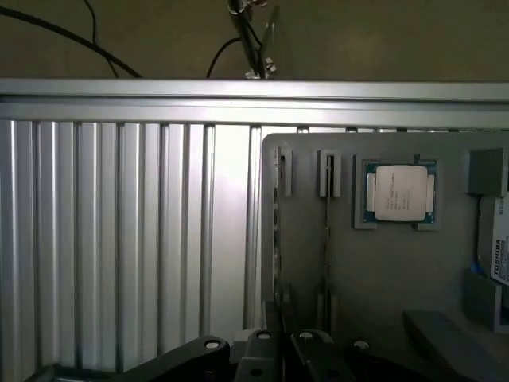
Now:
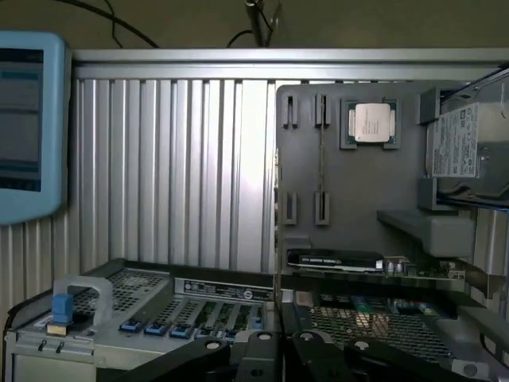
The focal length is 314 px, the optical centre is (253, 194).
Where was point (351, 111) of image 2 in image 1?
[369, 176]
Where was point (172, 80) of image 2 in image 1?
[119, 123]
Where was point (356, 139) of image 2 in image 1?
[377, 217]
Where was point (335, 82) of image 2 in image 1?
[346, 130]
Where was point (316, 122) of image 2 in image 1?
[320, 191]
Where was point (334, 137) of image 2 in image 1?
[345, 211]
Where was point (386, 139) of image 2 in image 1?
[421, 218]
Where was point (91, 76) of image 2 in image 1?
[8, 115]
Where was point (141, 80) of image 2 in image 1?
[77, 122]
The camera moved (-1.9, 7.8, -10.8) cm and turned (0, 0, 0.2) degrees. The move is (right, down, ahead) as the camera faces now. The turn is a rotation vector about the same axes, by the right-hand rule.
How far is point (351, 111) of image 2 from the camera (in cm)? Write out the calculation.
Match in image 1: (369, 176)
Lens distortion: small
Without the rotation = (369, 176) rotated by (0, 0, -0.2) degrees = (369, 176)
Parallax in y = 176 - 111 = 65 px
Pixels from centre = 176 - 194 = -18 px
Depth = (focal length * move down - pixels from centre * move ahead) / parallax = (314 * 7.8 - (-18) * (-10.8)) / 65 = (2449.2 - 194.4) / 65 = 2254.8 / 65 = 34.7 cm
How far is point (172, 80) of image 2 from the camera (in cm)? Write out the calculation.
Match in image 1: (119, 123)
Lens distortion: small
Without the rotation = (119, 123) rotated by (0, 0, -0.2) degrees = (119, 123)
Parallax in x = 119 - 172 = -53 px
Pixels from centre = 119 - 253 = -134 px
Depth = (focal length * move right - pixels from centre * move ahead) / parallax = (314 * (-1.9) - (-134) * (-10.8)) / (-53) = (-596.6 - 1447.2) / (-53) = -2043.8 / (-53) = 38.6 cm
